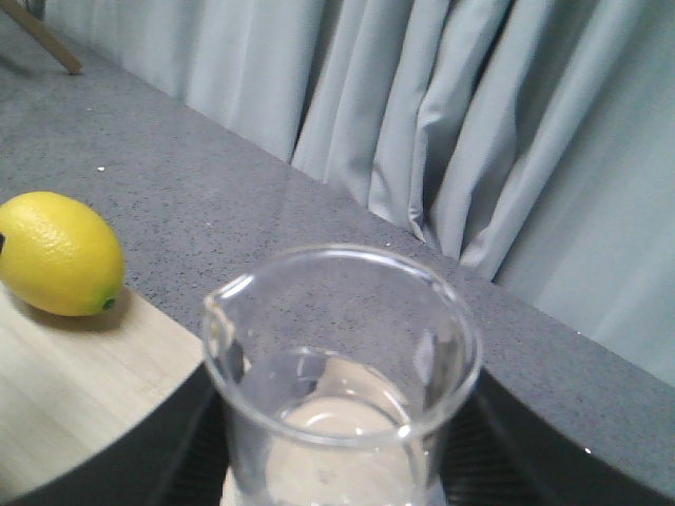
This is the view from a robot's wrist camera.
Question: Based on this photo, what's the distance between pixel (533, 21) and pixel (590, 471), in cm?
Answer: about 46.6 cm

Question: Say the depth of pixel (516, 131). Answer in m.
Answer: about 0.521 m

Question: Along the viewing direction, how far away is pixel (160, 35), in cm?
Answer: about 70.6 cm

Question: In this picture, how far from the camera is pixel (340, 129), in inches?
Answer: about 23.5 in

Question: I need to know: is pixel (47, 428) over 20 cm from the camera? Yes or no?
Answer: yes

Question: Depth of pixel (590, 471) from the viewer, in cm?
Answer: about 6.9 cm

